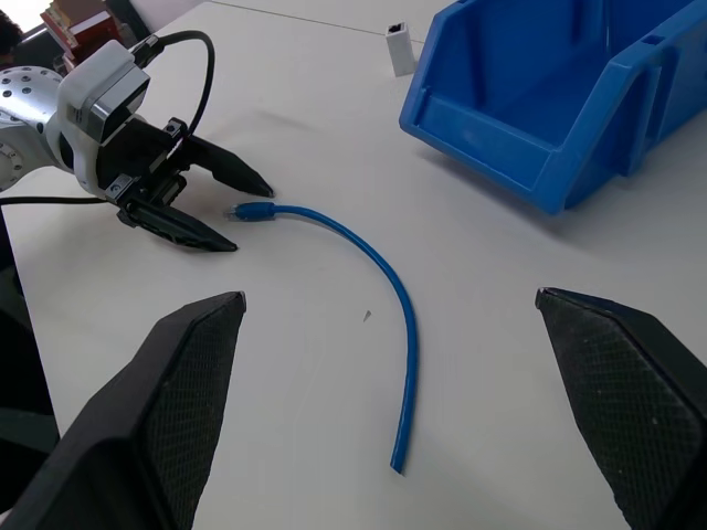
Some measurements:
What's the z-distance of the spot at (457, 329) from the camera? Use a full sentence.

Looking through the camera, the spot at (457, 329) is about 211 millimeters away.

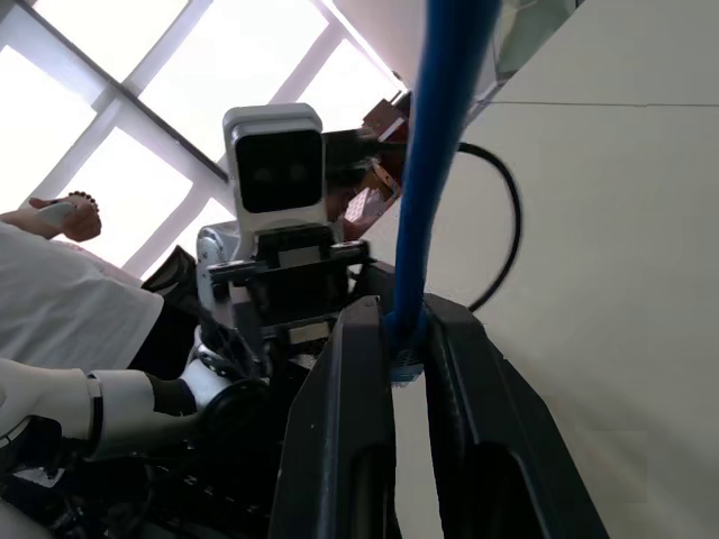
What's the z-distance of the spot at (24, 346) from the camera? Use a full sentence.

Looking through the camera, the spot at (24, 346) is about 860 millimeters away.

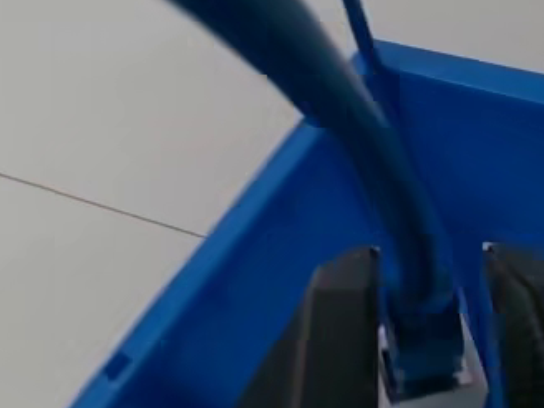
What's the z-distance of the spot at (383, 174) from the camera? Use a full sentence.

Looking through the camera, the spot at (383, 174) is about 71 millimeters away.

